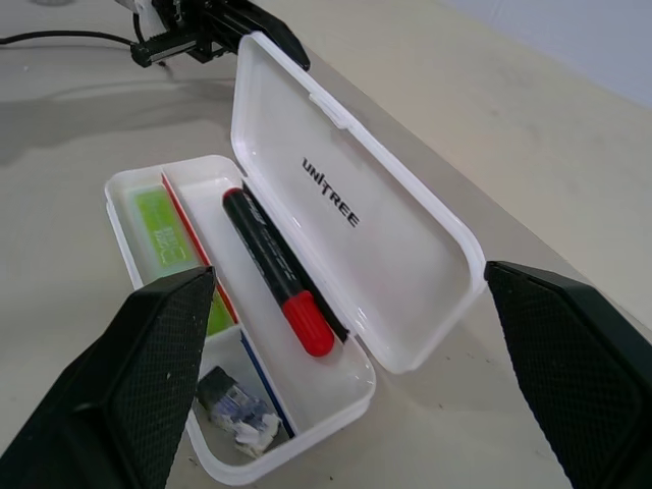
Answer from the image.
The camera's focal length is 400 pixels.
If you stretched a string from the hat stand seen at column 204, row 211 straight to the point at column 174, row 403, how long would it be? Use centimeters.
no hat stand in this image
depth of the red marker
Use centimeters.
22.7
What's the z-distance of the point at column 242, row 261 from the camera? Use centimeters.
24.7
